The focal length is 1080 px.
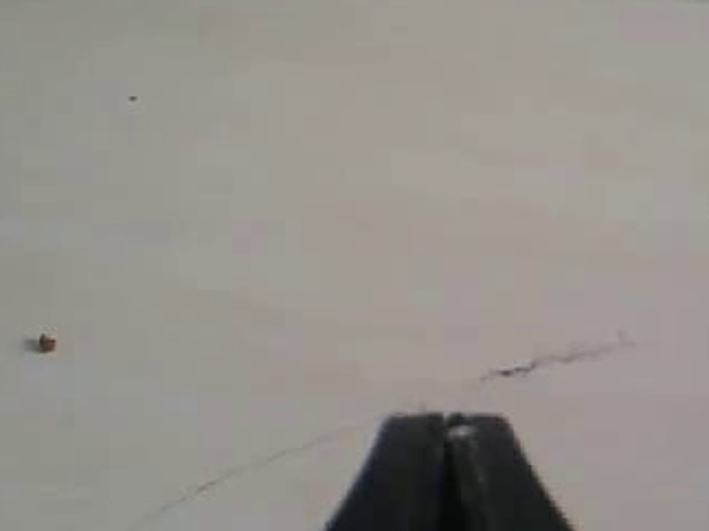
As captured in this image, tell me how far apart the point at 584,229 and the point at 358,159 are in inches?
4.30

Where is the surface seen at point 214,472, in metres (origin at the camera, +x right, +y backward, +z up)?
(-0.043, -0.347, -0.064)

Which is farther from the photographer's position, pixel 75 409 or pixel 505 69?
pixel 505 69

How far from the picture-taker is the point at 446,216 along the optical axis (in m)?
0.46

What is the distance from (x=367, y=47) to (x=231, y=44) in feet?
0.24

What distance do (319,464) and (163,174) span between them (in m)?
0.18

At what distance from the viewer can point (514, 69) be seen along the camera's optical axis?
569 mm

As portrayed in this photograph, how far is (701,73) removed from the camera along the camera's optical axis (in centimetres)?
57.3

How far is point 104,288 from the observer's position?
416mm

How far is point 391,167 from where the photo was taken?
0.49 metres

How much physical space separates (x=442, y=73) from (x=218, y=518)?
30.1cm

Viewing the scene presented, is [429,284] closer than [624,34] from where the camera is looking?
Yes

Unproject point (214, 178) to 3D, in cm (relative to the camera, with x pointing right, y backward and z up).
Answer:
(-6.1, -47.7, 3.8)

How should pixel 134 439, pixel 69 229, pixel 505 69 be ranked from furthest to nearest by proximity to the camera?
1. pixel 505 69
2. pixel 69 229
3. pixel 134 439

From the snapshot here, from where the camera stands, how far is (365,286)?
16.52 inches

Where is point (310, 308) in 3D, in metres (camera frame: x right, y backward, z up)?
(-0.016, -0.410, -0.016)

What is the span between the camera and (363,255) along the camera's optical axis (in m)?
0.44

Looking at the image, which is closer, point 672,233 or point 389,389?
point 389,389

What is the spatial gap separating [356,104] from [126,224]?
0.464 ft

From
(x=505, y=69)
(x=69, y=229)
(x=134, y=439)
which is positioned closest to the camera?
(x=134, y=439)

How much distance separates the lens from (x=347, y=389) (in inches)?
14.80

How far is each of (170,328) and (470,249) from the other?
124 millimetres

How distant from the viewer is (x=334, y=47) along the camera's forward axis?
581 millimetres
